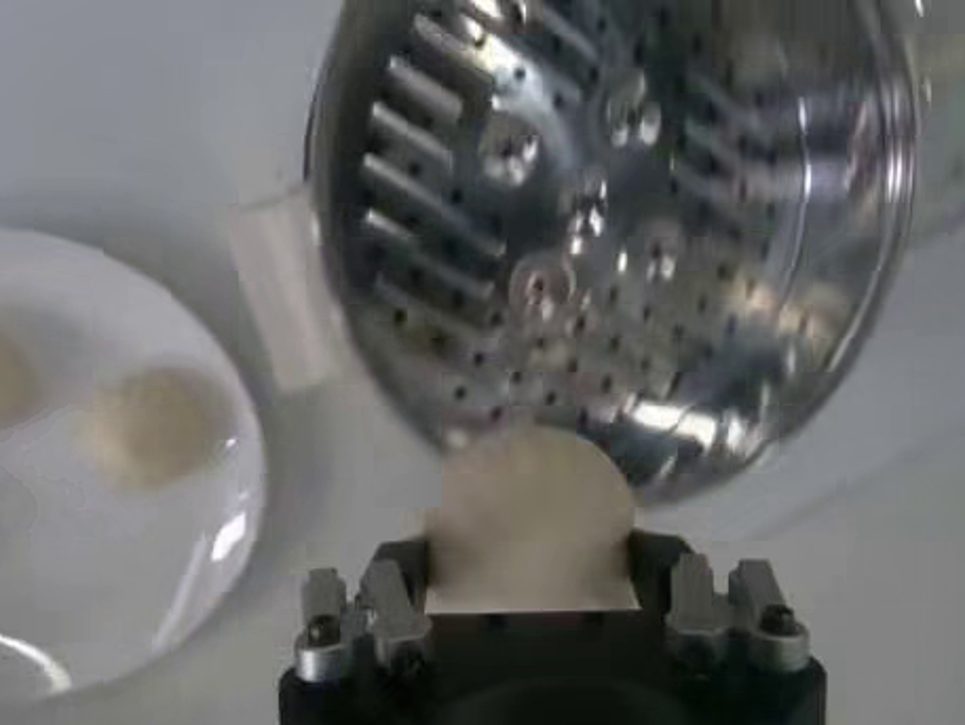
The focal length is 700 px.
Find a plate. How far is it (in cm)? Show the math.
Pixel: (87, 603)
Opposite edges: (50, 237), (50, 698)
Apparent span = 698 - 237 = 461 px
Real span ≈ 31.4 cm
Distance = focal length * real span / apparent span = 700 * 31.4 / 461 = 47.7 cm
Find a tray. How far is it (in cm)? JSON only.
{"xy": [615, 214], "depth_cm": 38.8}
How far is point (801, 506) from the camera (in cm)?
66.4
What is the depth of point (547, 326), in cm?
39.3
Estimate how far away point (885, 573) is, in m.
0.704
